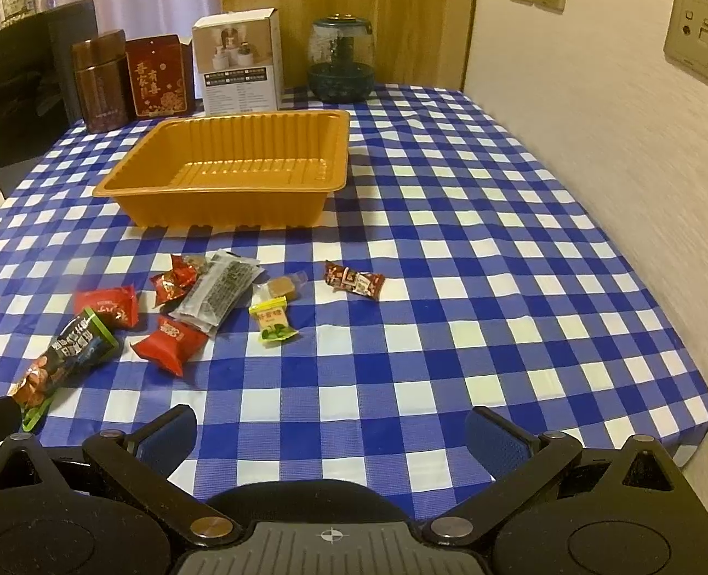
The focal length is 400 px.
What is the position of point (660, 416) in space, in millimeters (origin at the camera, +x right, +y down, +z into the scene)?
(267, 105, 268)

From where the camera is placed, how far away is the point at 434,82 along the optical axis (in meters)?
0.819

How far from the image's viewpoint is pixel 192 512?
5.7 cm

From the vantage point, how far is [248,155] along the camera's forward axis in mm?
538

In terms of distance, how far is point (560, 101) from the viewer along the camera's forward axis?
51.6cm

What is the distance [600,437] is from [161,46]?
2.695ft

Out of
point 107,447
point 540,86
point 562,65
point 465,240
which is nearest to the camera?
point 107,447

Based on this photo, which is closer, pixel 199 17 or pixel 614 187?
pixel 614 187

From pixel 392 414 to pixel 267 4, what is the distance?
766 millimetres

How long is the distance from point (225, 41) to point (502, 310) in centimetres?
59.3

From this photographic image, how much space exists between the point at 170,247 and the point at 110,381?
0.173 m

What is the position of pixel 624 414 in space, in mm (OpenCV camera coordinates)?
(225, 100, 272)

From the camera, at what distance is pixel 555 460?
0.073m

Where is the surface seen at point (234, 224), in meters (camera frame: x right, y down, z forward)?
(-0.128, -0.070, 0.429)

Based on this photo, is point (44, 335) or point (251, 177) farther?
point (251, 177)

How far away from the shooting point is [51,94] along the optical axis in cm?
71.0

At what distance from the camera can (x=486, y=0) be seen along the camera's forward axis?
0.648m

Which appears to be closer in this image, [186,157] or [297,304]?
[297,304]

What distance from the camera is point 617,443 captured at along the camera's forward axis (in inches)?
9.96

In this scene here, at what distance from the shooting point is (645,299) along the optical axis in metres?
0.373

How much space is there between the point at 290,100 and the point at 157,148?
1.064 ft

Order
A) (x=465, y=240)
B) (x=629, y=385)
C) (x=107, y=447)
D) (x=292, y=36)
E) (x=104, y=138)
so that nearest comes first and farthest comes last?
(x=107, y=447) → (x=629, y=385) → (x=465, y=240) → (x=104, y=138) → (x=292, y=36)

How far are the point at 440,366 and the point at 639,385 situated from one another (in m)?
0.190
